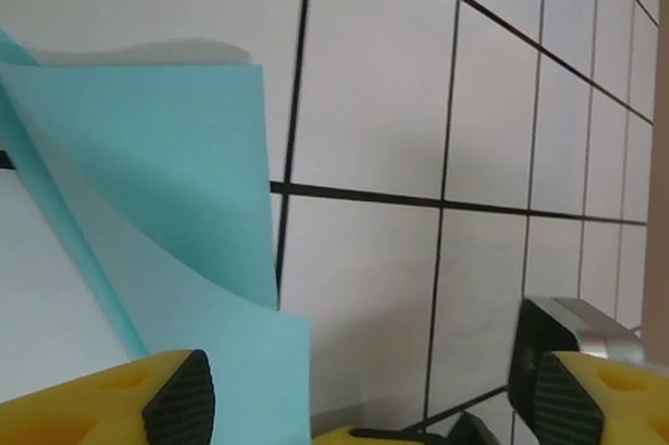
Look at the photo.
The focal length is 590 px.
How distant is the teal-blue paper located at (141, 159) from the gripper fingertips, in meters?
0.093 m
